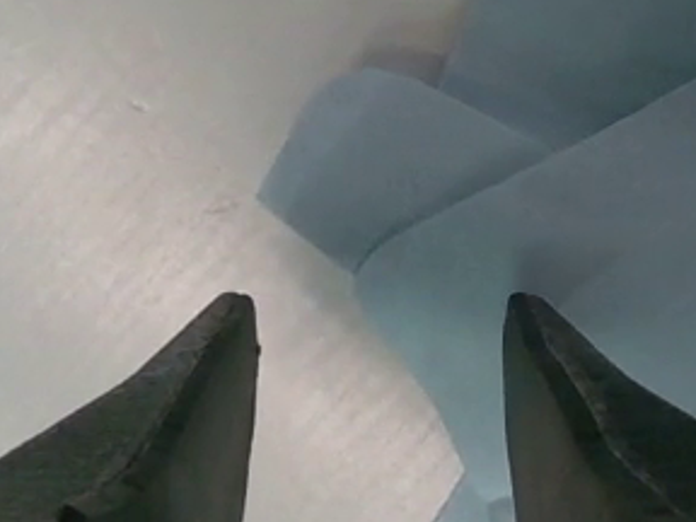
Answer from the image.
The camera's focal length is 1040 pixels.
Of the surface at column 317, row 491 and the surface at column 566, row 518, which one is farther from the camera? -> The surface at column 317, row 491
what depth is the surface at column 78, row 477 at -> 84 millimeters
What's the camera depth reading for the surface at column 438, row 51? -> 155 millimeters
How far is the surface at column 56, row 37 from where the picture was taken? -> 161 millimeters
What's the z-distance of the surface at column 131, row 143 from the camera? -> 165 millimeters
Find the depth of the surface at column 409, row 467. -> 177 millimeters
